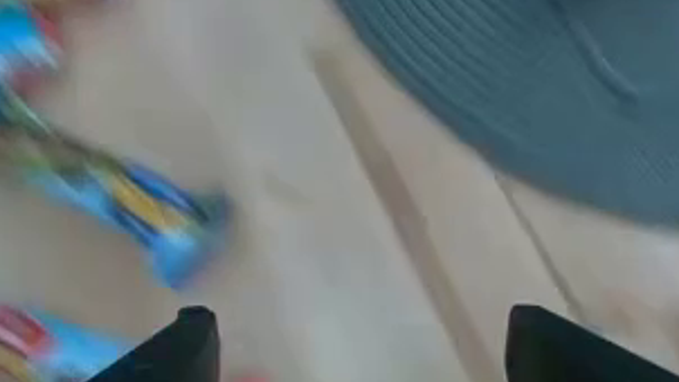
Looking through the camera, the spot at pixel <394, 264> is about 282 millimetres away.
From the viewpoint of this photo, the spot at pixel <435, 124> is 295 millimetres away.
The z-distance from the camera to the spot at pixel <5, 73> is 301 millimetres.
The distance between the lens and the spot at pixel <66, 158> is 284 millimetres.
